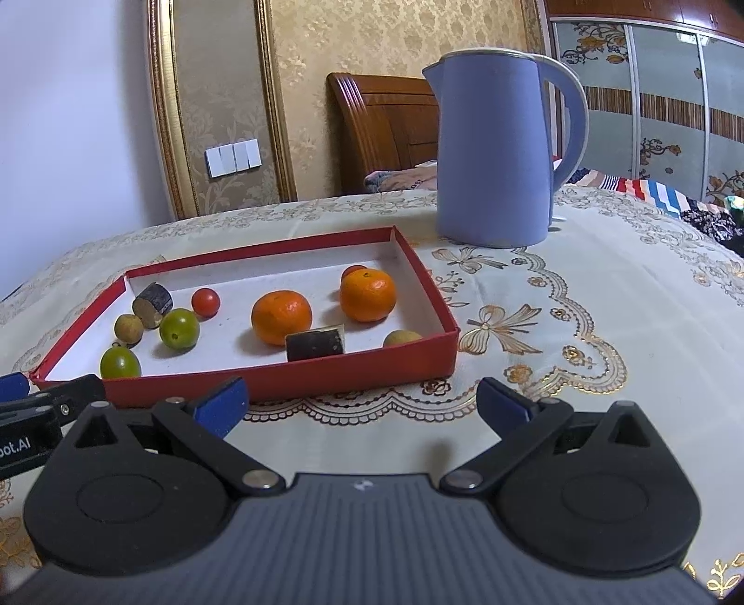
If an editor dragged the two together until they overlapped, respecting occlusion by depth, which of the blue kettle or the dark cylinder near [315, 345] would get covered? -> the blue kettle
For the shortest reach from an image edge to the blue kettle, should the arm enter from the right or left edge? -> right
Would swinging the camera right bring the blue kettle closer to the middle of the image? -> yes
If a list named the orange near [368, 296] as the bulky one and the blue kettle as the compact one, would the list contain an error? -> yes
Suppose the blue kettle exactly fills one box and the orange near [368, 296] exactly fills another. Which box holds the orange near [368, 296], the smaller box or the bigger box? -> the smaller box
